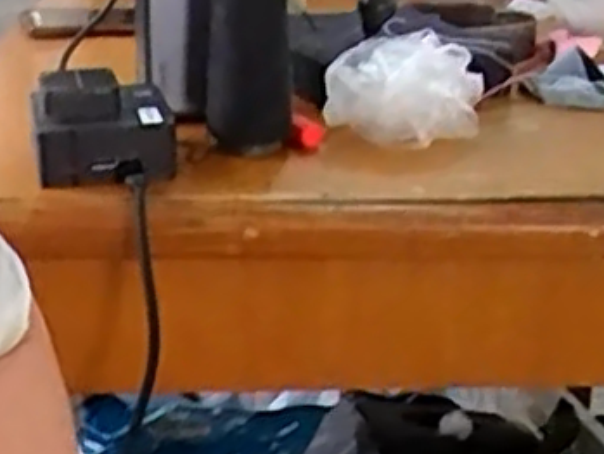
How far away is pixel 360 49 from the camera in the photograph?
657 mm

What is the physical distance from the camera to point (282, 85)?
0.615 meters

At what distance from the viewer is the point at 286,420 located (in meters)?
0.870

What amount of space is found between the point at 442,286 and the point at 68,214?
202 millimetres

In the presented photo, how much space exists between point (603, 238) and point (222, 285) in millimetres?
200

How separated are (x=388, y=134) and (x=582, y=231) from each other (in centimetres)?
13.4

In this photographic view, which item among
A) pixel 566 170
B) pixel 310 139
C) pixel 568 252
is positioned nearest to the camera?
pixel 568 252

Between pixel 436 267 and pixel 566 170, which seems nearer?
pixel 436 267

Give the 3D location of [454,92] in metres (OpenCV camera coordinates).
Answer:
(0.092, -0.081, 0.641)

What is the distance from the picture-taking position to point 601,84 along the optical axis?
750 millimetres

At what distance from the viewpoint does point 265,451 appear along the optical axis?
2.885ft

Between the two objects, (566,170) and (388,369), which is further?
(566,170)

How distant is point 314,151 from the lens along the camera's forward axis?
2.058ft

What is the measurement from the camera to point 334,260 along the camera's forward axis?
1.876 ft

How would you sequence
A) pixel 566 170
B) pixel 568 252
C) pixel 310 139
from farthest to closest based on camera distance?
1. pixel 566 170
2. pixel 310 139
3. pixel 568 252

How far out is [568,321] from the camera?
23.04 inches

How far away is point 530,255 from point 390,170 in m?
0.096

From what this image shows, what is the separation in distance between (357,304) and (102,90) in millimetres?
179

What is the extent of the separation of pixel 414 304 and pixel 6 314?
0.925 ft

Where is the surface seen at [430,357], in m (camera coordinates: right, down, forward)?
(0.071, 0.073, 0.602)

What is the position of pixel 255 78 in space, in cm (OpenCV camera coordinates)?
(-2.6, -8.4, 60.8)

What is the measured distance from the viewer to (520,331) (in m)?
0.589
